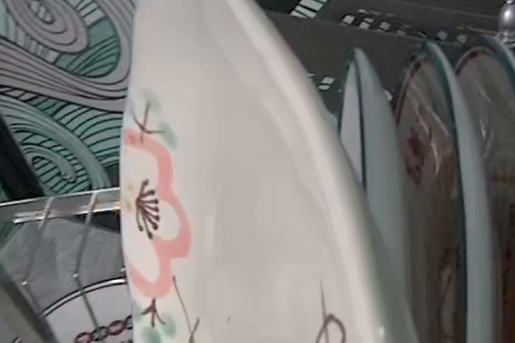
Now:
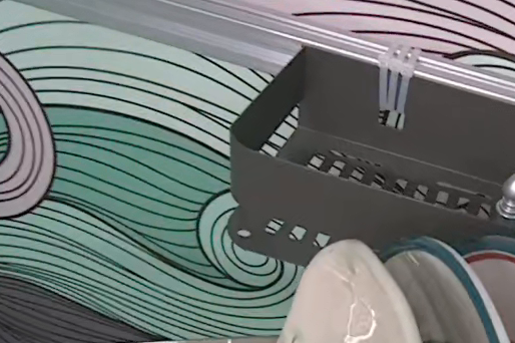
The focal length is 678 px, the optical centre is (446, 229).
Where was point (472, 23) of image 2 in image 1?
out of view
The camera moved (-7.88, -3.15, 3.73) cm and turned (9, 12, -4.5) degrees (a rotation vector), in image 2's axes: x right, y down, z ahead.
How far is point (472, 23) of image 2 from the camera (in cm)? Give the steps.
In image 1: out of view, so can't triangulate
Depth by eye ≈ 43.9 cm
